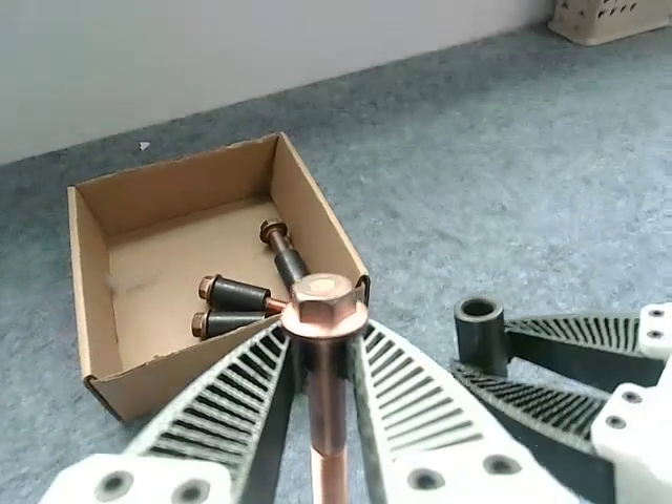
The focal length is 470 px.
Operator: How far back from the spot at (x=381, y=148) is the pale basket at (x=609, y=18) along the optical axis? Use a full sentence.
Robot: Taking the spot at (x=381, y=148) as the reference, the pale basket at (x=609, y=18) is farther away by 108 mm.
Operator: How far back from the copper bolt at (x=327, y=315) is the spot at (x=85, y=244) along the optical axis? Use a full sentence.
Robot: Taking the copper bolt at (x=327, y=315) as the reference, the spot at (x=85, y=244) is farther away by 178 mm.
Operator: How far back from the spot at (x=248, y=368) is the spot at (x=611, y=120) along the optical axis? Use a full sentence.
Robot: Taking the spot at (x=248, y=368) as the reference, the spot at (x=611, y=120) is farther away by 344 mm.
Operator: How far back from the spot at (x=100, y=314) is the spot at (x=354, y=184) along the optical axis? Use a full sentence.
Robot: Taking the spot at (x=100, y=314) as the reference, the spot at (x=354, y=184) is farther away by 116 mm.
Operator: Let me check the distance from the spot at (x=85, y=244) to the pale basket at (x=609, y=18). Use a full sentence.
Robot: The segment joining the spot at (x=85, y=244) and the pale basket at (x=609, y=18) has a length of 581 mm.
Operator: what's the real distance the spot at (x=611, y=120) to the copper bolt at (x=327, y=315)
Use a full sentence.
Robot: distance from the spot at (x=611, y=120) to the copper bolt at (x=327, y=315) is roughly 448 mm
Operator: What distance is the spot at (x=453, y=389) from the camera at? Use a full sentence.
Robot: In this image, the depth of the spot at (x=453, y=389) is roughly 94 mm.
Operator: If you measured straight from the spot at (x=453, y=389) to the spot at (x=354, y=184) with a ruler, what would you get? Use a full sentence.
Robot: The Euclidean distance from the spot at (x=453, y=389) to the spot at (x=354, y=184) measures 310 mm.
